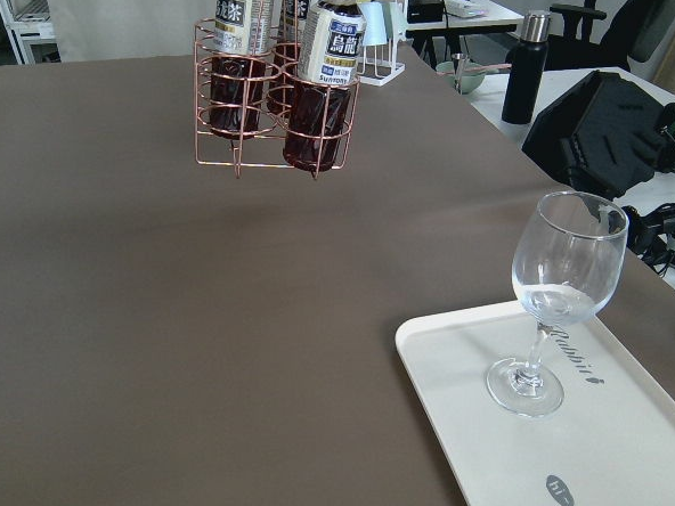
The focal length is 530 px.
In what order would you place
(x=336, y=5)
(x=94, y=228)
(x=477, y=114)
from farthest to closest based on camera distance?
(x=477, y=114)
(x=94, y=228)
(x=336, y=5)

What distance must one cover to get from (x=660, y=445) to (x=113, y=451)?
0.469m

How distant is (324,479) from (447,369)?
166mm

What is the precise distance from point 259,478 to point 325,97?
0.348m

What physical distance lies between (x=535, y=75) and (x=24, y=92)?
3.714ft

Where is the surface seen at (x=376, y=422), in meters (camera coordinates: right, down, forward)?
(0.035, 0.152, 0.474)

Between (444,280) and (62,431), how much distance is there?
42.6 cm

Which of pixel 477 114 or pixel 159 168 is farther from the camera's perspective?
pixel 477 114

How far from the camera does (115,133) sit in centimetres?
96.4

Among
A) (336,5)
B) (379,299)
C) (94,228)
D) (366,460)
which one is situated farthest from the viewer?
(94,228)

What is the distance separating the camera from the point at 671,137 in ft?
3.373

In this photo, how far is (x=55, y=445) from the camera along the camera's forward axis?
17.80 inches

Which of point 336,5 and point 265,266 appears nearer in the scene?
point 336,5

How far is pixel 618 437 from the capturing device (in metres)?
0.461

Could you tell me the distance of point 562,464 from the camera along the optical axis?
17.37 inches

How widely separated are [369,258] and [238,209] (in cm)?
21.7

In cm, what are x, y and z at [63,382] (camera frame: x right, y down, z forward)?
(-26.4, 12.4, 50.6)

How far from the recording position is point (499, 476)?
432mm

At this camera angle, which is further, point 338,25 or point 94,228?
point 94,228

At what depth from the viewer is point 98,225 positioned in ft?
2.379

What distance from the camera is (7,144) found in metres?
0.930

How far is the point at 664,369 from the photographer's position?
1.719 feet

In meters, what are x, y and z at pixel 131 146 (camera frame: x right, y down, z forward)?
(-0.362, -0.188, 0.925)
